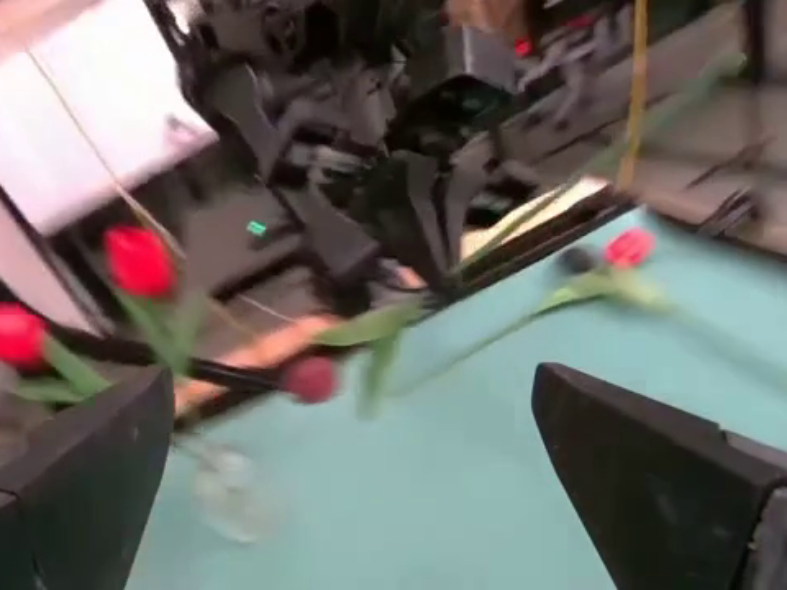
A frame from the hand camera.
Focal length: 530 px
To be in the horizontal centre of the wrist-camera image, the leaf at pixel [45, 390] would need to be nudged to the right.
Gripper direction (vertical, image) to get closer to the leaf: down.
